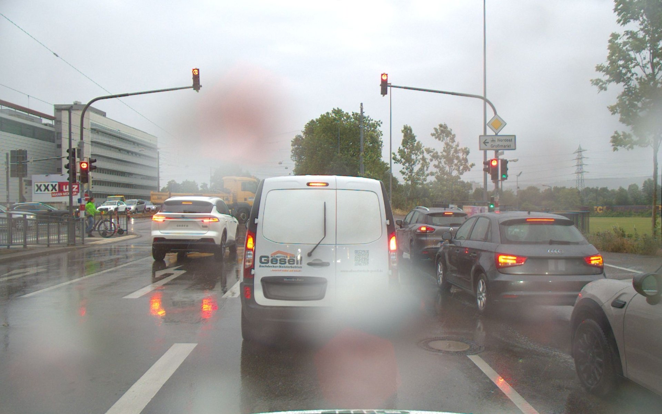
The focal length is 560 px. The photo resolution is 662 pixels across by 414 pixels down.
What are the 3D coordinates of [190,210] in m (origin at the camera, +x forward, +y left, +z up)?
(14.11, 3.70, -0.16)

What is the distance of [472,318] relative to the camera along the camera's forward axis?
24.5 feet

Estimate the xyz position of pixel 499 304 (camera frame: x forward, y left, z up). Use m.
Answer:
(7.44, -2.18, -1.29)

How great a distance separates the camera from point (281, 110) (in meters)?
5.74

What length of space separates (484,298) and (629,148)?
12950 millimetres

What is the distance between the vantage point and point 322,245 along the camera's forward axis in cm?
577

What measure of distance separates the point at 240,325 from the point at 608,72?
15.7m

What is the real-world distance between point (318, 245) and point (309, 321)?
0.74m

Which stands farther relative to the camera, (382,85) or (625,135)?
(382,85)

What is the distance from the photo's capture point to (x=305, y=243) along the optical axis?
5746mm

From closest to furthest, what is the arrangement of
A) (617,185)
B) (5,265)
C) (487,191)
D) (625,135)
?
1. (5,265)
2. (625,135)
3. (617,185)
4. (487,191)

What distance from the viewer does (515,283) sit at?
7.25 metres

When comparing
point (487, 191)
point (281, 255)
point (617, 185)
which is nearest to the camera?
point (281, 255)

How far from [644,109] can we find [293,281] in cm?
1508

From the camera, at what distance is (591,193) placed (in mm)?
22216

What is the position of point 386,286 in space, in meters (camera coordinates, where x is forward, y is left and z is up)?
(5.83, -0.53, -0.83)

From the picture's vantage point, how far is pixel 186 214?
14075 millimetres

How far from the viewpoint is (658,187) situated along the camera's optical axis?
16665 mm

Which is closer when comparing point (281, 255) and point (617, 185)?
point (281, 255)

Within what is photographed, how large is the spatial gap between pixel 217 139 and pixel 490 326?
29.8ft

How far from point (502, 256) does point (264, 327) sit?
11.5 ft

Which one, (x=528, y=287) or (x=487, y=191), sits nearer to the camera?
(x=528, y=287)

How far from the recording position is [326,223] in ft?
19.0
